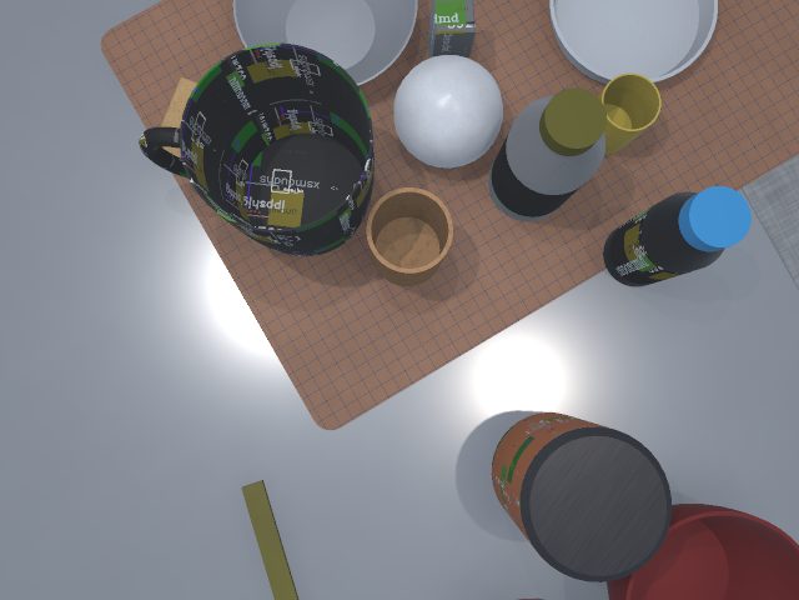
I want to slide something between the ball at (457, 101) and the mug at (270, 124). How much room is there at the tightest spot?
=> Around 2 cm
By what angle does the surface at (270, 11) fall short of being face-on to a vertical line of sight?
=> Around 49°
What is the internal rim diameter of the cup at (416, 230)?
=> Around 4 cm
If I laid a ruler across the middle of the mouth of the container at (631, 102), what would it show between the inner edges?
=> Around 3 cm
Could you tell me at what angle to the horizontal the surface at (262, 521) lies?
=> Around 0°
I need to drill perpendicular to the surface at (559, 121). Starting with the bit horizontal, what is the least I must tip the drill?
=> Around 90°
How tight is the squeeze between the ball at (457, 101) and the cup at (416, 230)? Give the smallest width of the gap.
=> Around 3 cm
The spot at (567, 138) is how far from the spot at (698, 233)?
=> Around 8 cm
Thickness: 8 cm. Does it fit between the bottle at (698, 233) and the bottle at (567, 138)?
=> No
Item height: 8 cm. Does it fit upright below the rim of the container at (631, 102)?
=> No
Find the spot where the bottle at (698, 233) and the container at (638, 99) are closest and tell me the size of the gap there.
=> Around 5 cm
